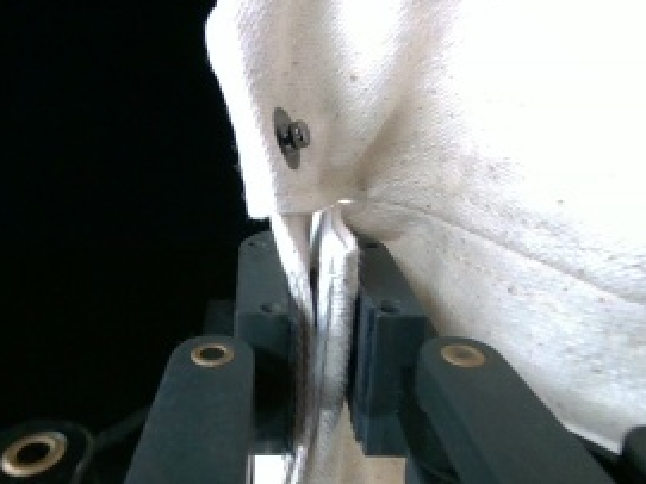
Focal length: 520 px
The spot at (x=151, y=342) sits 1014 mm from the camera.
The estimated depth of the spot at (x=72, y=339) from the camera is 985 mm.
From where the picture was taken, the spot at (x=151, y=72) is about 867 mm away.
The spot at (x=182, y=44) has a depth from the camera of 849 mm.
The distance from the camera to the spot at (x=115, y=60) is 861 mm.
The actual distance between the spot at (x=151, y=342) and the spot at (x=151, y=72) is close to 519 mm.
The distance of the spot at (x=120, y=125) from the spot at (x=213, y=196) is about 208 mm.
